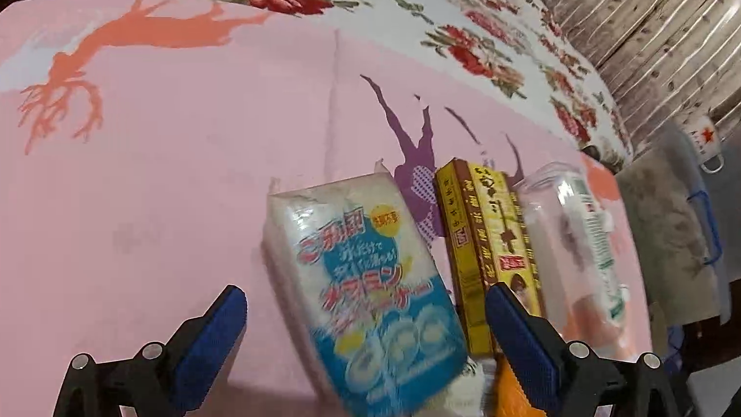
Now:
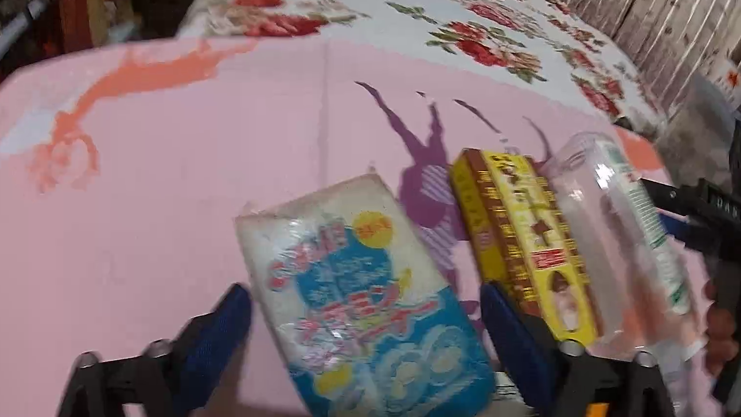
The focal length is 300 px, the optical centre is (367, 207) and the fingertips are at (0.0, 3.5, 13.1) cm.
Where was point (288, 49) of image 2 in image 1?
[300, 29]
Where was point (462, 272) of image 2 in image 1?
[439, 263]
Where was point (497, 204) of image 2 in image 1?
[477, 211]
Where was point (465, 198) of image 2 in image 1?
[448, 201]
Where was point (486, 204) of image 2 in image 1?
[468, 209]
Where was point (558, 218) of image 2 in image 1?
[522, 230]
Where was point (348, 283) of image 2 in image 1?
[364, 263]
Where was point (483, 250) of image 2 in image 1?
[459, 248]
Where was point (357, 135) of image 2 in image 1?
[360, 128]
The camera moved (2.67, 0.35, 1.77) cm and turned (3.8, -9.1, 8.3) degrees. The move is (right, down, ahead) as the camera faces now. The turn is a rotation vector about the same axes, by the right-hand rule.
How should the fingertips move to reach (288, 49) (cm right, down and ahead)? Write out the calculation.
Same point in image 1: (300, 29)
Lens distortion: too large to triangulate
Depth by eye ~ 23.2 cm
Right of the camera ~ -7.0 cm
Down from the camera ~ -13.9 cm
From the fingertips = (right, down, depth) - fingertips = (-7.0, -13.9, 23.2) - (0.0, 3.5, 13.1) = (-7.0, -17.4, 10.1) cm
If I closed now, would that point be between the fingertips? no
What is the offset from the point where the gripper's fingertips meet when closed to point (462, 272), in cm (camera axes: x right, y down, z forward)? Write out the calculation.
Same point in image 1: (439, 263)
Lens distortion: small
Corrected for the turn = (439, 263) rotated by (-3.8, 9.1, -8.3) degrees = (503, 272)
Shift in x = 503 - 462 = 41 px
Pixels from centre = 503 - 367 = 136 px
Depth = (focal length * move right - pixels from centre * move ahead) / shift = (300 * 2.67 - 136 * 1.77) / 41 = (801 - 240.72) / 41 = 560.28 / 41 = 13.7 cm
Right of the camera ~ 4.6 cm
Down from the camera ~ 3.2 cm
From the fingertips = (right, down, depth) - fingertips = (4.6, 3.2, 13.7) - (0.0, 3.5, 13.1) = (4.6, -0.3, 0.6) cm
If I closed now, would that point be between the fingertips? maybe
